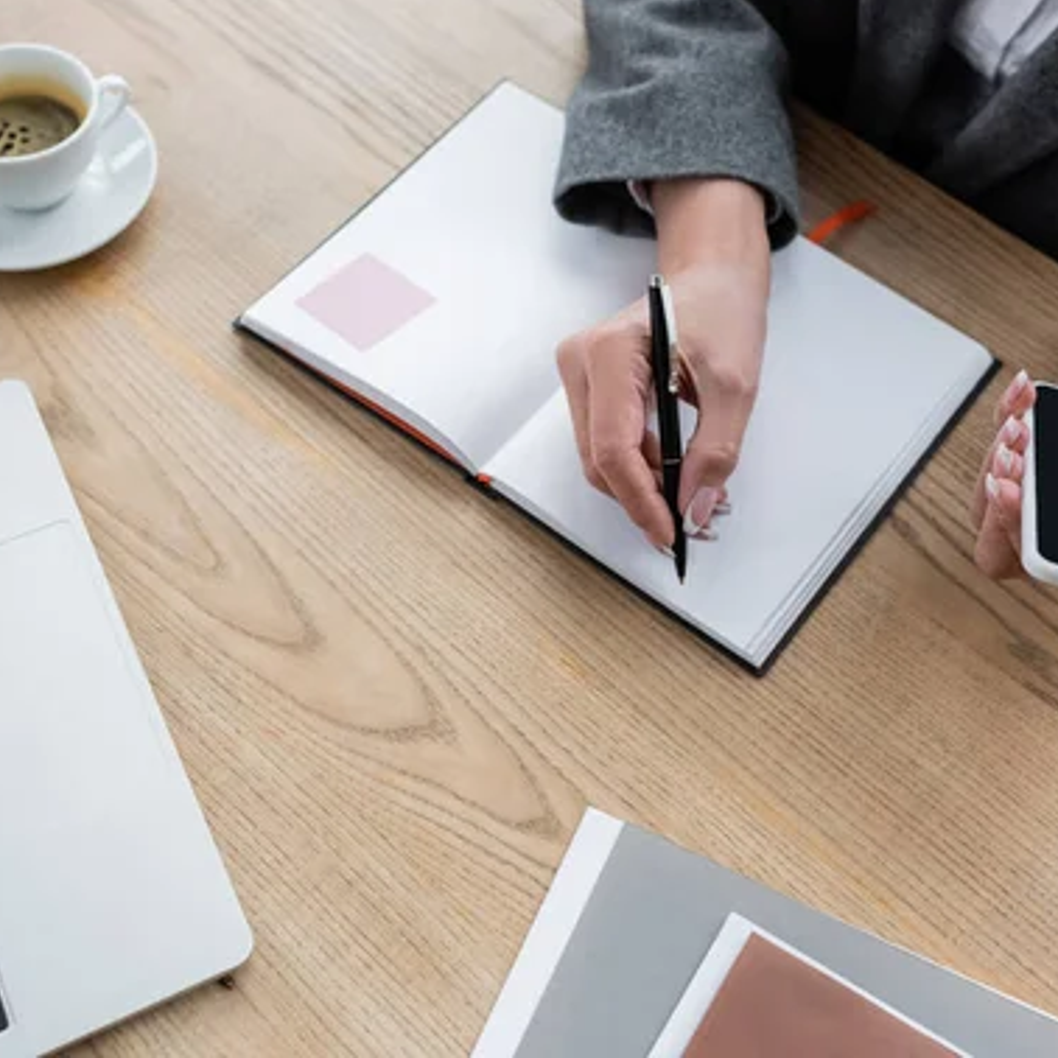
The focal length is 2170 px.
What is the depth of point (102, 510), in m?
0.973
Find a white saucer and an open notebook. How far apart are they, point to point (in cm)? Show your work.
White saucer: pixel (15, 228), depth ≈ 103.6 cm
Open notebook: pixel (541, 281), depth ≈ 104.4 cm
Difference in the image plane ≈ 25.2 cm
Depth difference = 104.4 - 103.6 = 0.8 cm
Distance = √(difference in the image plane² + depth difference²) = √(25.2² + 0.8²) = 25.2 cm
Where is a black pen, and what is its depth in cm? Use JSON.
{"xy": [667, 407], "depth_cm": 94.0}
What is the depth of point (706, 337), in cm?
99.8
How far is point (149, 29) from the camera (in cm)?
111.5
